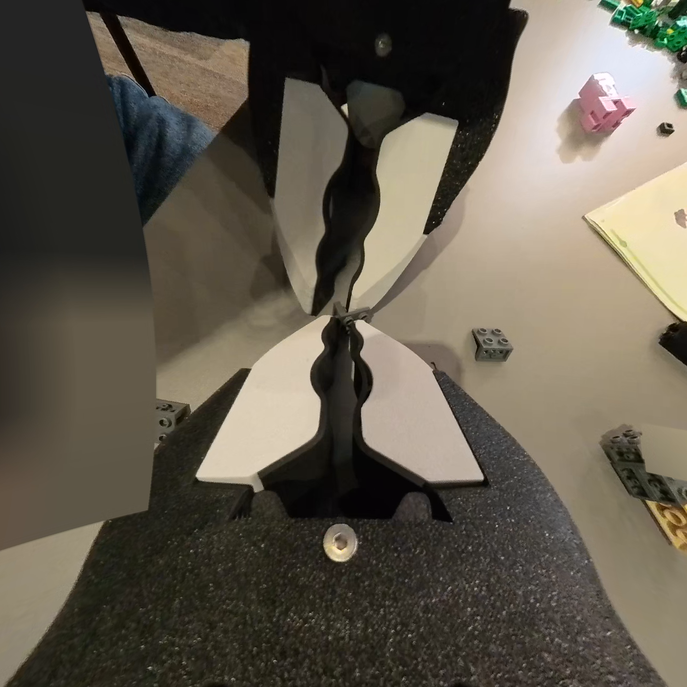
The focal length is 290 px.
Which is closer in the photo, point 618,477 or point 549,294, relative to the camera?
point 618,477

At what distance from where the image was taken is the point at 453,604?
0.140 ft

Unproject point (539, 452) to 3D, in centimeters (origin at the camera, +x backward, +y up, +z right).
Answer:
(-14.2, -5.4, 9.6)

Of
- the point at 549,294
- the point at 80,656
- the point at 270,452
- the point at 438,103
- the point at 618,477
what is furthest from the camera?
the point at 549,294

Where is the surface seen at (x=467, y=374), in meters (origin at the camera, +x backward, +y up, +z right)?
(-0.151, -0.016, 0.065)

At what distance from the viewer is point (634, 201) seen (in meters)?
0.194

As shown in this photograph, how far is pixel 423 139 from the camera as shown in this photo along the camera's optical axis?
109 millimetres

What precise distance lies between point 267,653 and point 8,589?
0.489ft

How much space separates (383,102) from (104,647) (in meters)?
0.171

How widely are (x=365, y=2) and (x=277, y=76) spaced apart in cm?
3.6

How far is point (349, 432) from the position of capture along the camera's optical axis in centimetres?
13.8

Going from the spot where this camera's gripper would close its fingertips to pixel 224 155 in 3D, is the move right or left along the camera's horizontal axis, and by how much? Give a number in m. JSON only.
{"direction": "left", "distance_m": 0.075}

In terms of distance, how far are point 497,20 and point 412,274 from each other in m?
0.099

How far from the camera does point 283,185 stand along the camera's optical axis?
0.392ft

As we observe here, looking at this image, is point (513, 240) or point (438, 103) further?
point (513, 240)

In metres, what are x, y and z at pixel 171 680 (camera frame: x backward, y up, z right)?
(-0.036, -0.043, -0.022)

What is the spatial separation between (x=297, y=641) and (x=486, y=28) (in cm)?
16.1

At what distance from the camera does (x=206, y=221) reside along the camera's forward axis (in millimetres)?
167

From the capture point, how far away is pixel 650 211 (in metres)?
0.193

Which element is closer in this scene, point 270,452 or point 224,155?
point 270,452

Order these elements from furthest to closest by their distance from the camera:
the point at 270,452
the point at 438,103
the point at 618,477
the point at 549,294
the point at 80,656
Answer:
1. the point at 549,294
2. the point at 618,477
3. the point at 438,103
4. the point at 270,452
5. the point at 80,656

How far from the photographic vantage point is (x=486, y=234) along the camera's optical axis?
17.9 cm

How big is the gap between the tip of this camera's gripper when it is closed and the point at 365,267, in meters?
0.029

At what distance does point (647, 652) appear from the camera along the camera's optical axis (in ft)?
0.393

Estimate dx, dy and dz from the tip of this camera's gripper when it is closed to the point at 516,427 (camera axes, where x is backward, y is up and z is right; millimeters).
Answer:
(-1, -52, 87)

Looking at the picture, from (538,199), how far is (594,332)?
94 mm

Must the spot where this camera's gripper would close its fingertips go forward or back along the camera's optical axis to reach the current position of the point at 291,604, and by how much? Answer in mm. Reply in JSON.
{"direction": "back", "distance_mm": 101}
